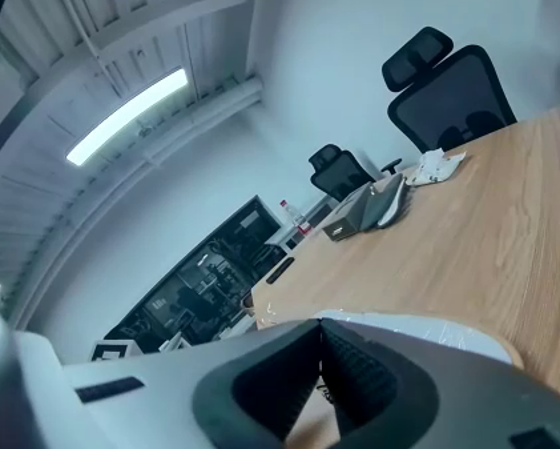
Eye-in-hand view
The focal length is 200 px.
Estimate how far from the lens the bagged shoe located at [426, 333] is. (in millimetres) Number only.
152
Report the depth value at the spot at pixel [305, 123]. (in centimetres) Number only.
232.8
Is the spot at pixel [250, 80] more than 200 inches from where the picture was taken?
No.
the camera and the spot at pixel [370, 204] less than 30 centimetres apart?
No.
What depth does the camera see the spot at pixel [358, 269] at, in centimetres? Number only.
40.2
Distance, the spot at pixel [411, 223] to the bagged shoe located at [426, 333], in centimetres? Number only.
28.8
